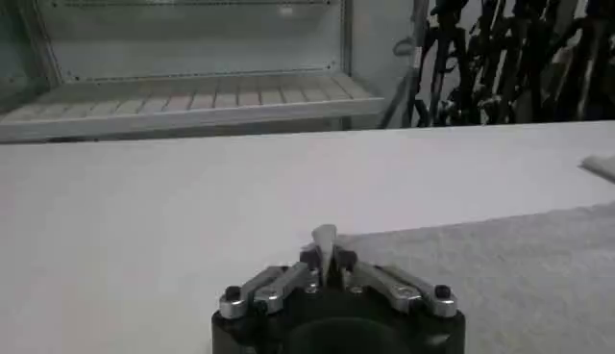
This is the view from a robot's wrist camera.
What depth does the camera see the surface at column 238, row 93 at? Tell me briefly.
Around 34.3 inches.
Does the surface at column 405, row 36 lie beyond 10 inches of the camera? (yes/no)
yes
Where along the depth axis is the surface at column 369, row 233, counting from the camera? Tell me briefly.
Maybe 10.1 inches.
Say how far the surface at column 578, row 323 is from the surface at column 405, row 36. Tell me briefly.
That's roughly 25.3 inches.
